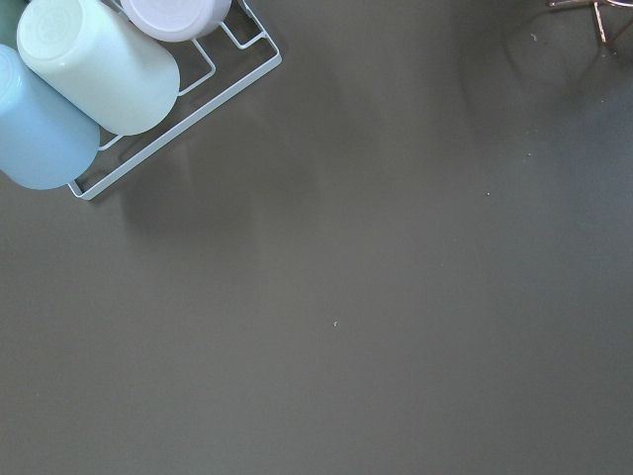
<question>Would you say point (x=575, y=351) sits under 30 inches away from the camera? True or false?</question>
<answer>True.</answer>
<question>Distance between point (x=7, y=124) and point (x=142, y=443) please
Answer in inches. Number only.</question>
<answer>11.0</answer>
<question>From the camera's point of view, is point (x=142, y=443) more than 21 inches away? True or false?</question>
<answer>False.</answer>
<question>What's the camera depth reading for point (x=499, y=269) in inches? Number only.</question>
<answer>15.3</answer>
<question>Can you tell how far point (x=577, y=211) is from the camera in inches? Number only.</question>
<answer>15.2</answer>
